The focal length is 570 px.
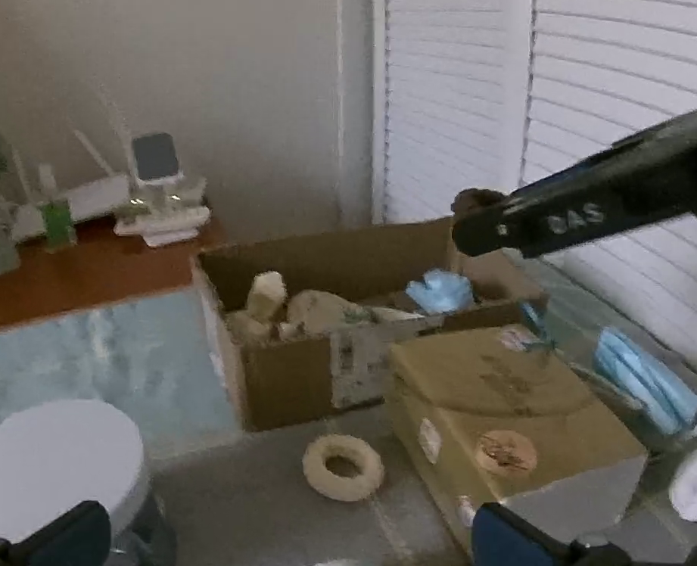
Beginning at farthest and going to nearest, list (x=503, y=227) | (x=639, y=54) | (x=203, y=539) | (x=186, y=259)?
(x=186, y=259) → (x=639, y=54) → (x=203, y=539) → (x=503, y=227)

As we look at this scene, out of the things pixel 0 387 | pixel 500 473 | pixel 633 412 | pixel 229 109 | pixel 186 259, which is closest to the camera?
pixel 500 473

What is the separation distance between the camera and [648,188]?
0.493 feet

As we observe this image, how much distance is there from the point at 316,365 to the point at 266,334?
0.062 metres

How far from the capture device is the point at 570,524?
245 mm

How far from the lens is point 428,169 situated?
0.894 metres

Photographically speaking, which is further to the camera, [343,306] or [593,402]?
[343,306]

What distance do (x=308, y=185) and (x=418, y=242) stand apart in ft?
2.112

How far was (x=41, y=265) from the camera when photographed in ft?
2.293

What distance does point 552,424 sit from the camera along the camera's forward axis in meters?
0.258

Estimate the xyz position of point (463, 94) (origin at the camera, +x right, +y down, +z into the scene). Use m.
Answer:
(0.163, -0.268, 0.751)

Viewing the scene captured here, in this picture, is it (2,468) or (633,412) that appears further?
(633,412)

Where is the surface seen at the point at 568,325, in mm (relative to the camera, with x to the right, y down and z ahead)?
(186, 31, 449)

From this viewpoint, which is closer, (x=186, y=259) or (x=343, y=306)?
(x=343, y=306)

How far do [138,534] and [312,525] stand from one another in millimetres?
95

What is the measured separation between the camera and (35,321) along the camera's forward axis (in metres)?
0.571

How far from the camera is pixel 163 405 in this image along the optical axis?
357mm

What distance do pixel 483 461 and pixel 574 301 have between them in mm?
297

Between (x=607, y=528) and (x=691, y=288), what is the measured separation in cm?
25.1

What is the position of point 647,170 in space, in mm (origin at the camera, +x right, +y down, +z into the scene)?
(88, -36, 148)

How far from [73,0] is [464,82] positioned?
63.2 centimetres

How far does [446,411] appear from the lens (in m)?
0.269

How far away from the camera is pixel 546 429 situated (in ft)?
0.837
